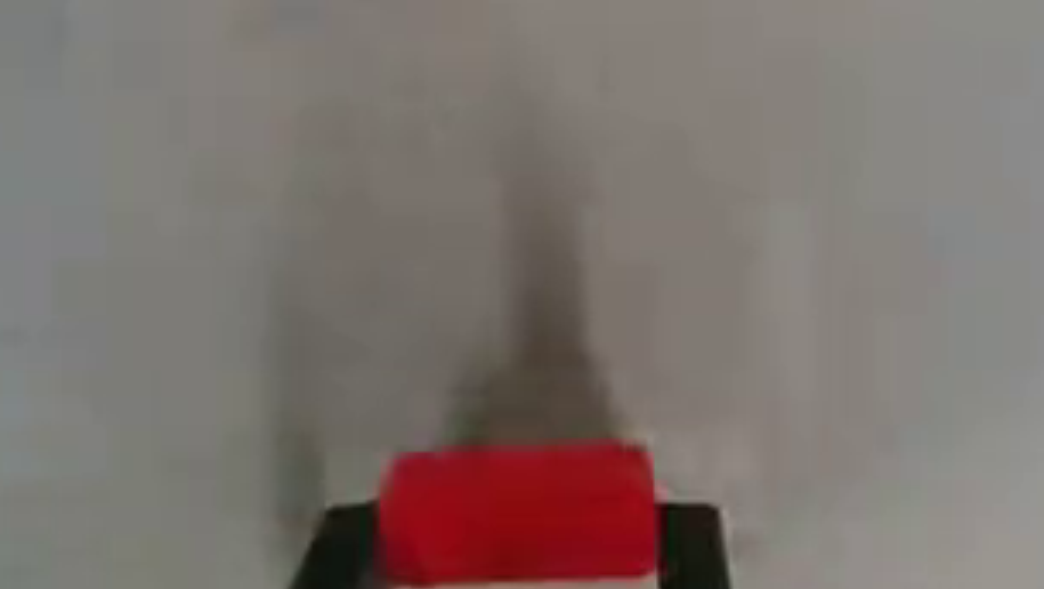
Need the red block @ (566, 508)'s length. 1.2 inches
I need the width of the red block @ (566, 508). 0.6 inches
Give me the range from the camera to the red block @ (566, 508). 5.7 inches
